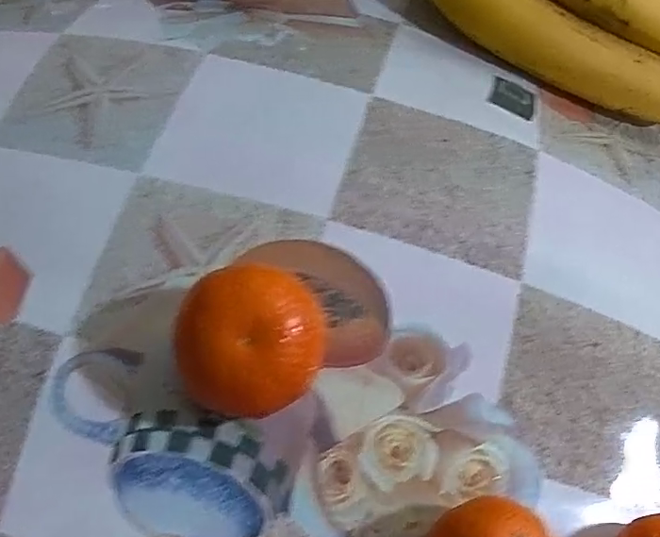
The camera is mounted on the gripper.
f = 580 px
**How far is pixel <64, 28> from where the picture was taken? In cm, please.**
Approx. 22.5 cm.

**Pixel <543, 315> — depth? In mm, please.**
Approx. 185 mm.

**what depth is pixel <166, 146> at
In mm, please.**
Approx. 199 mm.

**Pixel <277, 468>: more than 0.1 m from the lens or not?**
Yes.

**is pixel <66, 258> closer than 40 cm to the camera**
Yes.

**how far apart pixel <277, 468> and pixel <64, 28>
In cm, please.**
Approx. 20.9 cm.

